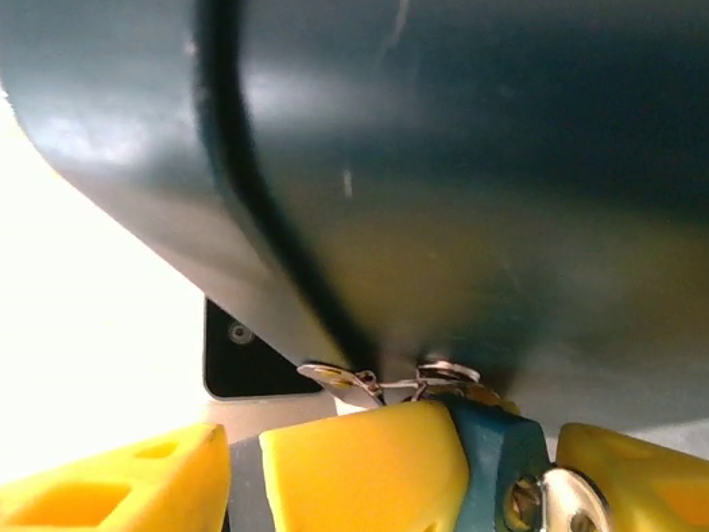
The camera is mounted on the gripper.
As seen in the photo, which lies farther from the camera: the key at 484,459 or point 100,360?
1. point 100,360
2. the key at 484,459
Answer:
1
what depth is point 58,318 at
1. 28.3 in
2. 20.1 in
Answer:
1
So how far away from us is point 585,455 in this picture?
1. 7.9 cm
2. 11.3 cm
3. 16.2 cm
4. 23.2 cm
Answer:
1
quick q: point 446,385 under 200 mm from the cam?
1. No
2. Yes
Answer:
2
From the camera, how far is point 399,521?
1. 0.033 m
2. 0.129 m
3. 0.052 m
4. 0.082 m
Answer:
4
